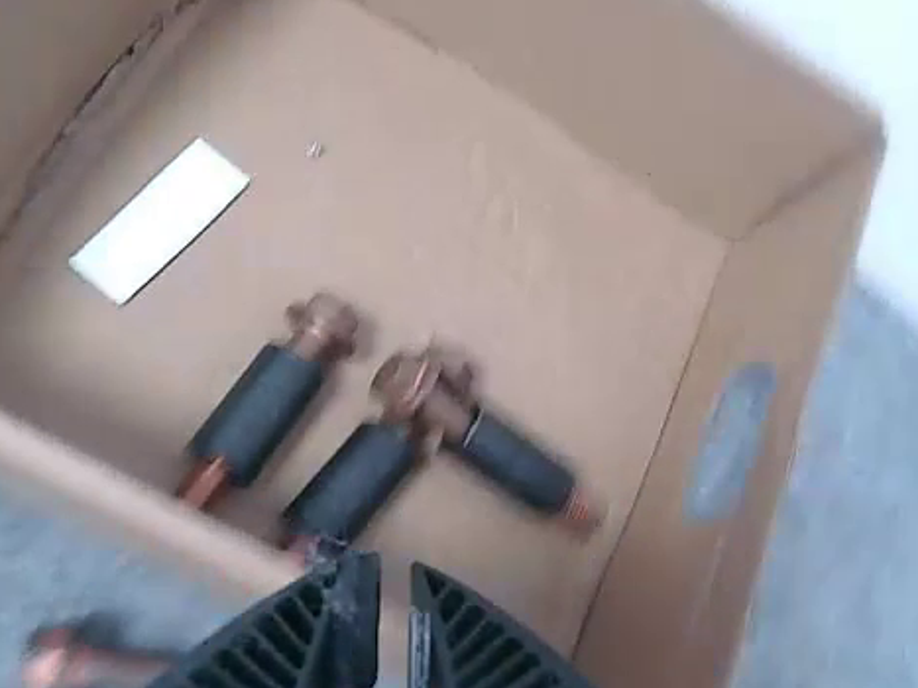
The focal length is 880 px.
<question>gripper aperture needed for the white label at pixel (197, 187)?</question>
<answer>1.8 cm</answer>
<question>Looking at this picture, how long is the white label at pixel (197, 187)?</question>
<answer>5.0 cm</answer>
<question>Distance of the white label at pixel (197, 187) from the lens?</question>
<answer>23.8 cm</answer>
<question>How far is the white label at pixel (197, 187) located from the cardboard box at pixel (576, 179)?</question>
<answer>11.7 cm</answer>
